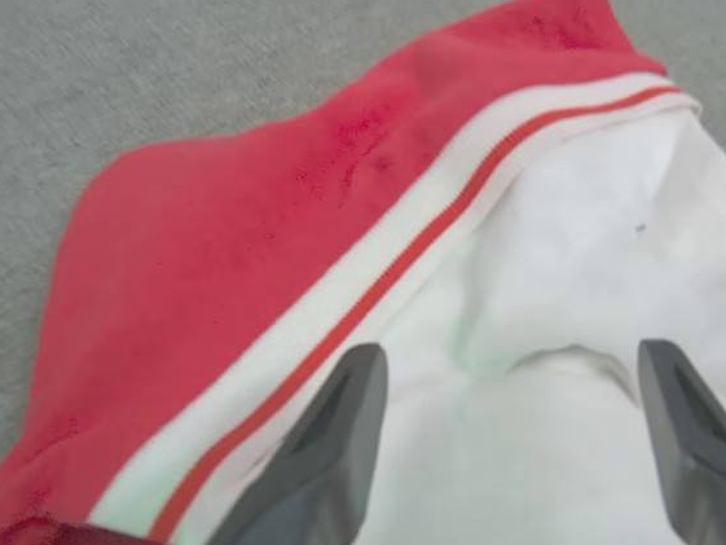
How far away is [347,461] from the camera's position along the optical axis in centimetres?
8.6

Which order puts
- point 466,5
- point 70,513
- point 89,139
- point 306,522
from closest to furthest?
point 306,522 < point 70,513 < point 89,139 < point 466,5

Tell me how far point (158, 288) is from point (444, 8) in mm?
167

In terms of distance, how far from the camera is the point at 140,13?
0.221m

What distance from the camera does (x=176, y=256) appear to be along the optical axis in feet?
0.464

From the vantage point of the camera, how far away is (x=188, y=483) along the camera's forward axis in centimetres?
12.1

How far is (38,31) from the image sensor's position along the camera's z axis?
21.1cm

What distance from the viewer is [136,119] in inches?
7.69

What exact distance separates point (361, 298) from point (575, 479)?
0.187 feet

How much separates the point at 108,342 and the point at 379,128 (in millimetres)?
73

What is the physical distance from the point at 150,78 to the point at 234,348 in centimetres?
10.8

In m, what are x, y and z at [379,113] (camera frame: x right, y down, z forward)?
(0.005, -0.038, 0.157)

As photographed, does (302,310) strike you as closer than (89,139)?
Yes

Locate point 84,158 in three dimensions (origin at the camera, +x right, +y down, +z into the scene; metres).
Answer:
(-0.070, -0.029, 0.186)

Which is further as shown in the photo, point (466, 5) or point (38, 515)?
point (466, 5)

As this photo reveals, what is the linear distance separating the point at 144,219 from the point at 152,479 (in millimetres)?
56

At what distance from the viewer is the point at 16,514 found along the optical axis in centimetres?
11.9

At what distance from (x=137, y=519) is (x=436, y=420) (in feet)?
0.179

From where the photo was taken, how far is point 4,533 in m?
0.121

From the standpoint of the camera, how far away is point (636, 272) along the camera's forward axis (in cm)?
12.3

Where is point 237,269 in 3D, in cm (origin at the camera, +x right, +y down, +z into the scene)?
(-2.5, 0.0, 14.2)

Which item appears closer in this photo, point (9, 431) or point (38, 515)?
point (38, 515)

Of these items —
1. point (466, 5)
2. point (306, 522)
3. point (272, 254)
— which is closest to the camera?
point (306, 522)
